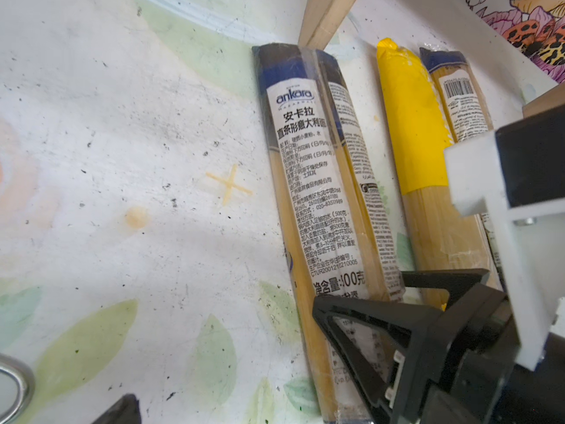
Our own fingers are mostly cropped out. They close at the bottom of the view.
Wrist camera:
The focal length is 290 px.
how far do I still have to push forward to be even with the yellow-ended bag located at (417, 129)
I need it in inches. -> approx. 9.0 in
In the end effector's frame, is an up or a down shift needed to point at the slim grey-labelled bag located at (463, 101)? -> up
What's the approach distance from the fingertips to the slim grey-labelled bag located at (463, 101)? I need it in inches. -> approx. 11.6 in
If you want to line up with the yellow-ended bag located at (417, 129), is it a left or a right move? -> right
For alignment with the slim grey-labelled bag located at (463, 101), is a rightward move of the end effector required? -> yes
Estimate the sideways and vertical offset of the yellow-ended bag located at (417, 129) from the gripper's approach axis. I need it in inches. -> right by 5.0 in; up by 2.2 in
